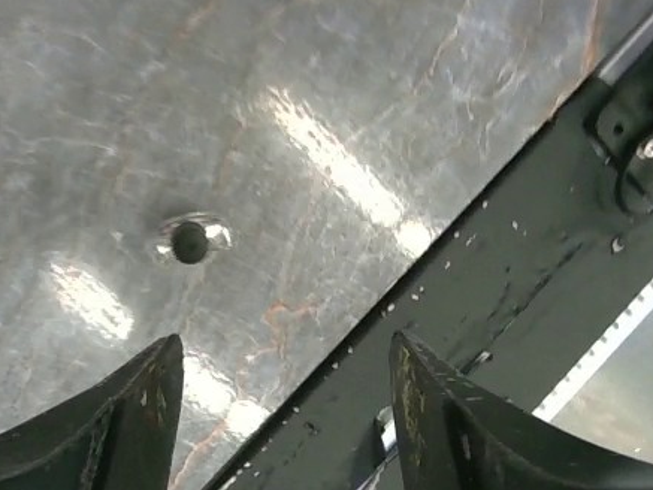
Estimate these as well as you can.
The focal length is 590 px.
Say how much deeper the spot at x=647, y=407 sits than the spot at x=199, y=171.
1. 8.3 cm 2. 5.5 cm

1

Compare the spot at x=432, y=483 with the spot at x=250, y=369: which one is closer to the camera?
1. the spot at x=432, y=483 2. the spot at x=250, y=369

1

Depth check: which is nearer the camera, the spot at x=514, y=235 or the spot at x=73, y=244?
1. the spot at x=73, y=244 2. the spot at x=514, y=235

1

